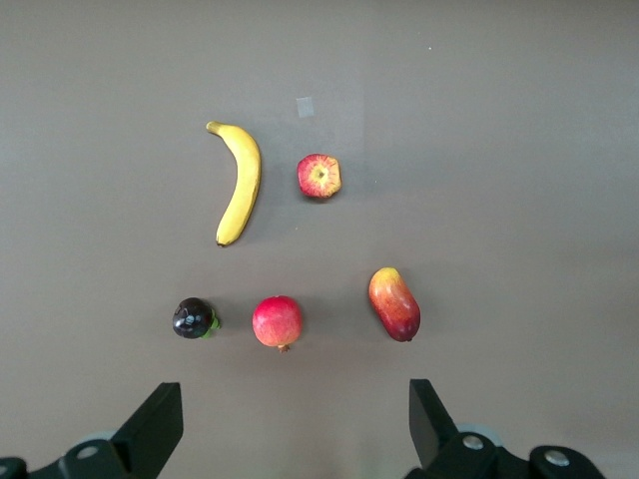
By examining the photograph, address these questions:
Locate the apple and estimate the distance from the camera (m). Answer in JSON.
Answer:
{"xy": [319, 177], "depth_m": 0.572}

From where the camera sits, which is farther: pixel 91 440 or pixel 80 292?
pixel 80 292

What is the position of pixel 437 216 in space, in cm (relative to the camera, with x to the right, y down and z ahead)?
(18.8, -4.5, 63.1)

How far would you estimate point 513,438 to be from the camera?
688mm

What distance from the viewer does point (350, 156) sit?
0.614 metres

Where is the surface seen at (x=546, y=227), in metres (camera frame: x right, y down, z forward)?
(0.372, -0.028, 0.639)

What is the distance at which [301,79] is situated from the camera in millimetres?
597

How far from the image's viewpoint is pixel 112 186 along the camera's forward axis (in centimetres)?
60.9

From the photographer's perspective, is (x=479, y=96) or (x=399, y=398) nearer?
(x=479, y=96)

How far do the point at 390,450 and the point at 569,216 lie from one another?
0.507 meters

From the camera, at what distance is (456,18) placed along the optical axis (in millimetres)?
593

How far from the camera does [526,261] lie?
0.646 m

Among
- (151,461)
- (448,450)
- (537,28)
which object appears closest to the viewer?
(448,450)

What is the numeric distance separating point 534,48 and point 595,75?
10.9 cm

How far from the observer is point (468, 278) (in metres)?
0.647

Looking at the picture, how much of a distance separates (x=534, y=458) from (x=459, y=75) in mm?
618

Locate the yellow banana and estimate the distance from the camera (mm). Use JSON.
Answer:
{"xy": [240, 183], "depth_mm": 582}

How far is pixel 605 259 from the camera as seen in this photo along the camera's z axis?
2.132ft

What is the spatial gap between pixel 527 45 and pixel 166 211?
0.628 metres
